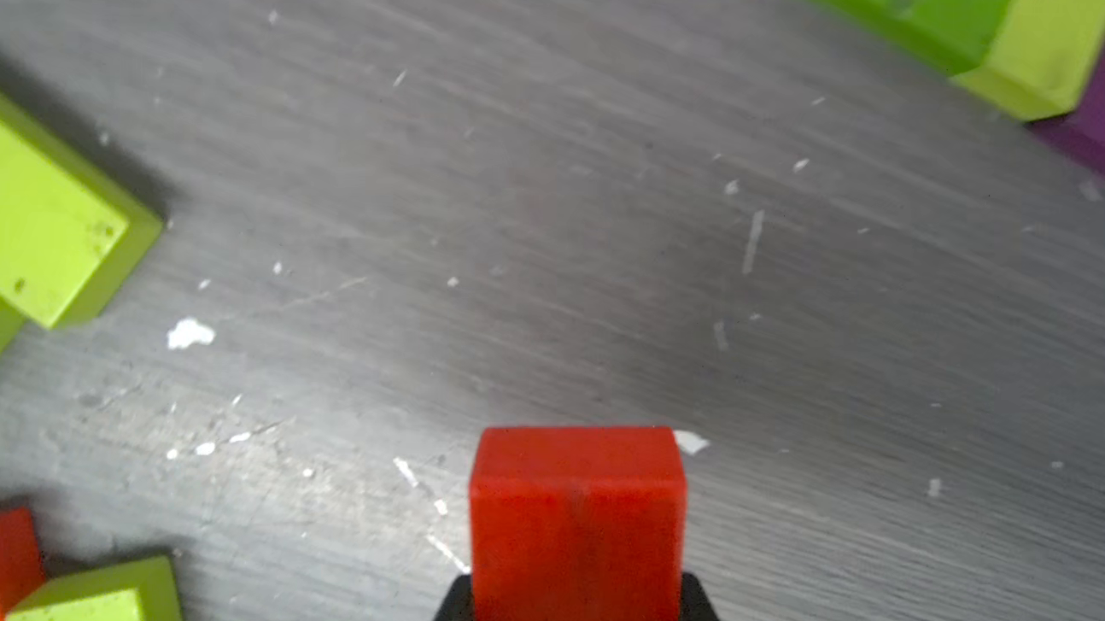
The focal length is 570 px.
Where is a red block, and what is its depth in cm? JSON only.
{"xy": [574, 492], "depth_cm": 7.1}
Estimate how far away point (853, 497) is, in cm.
16.7
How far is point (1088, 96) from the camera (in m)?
0.15
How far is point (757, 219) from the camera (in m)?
0.16
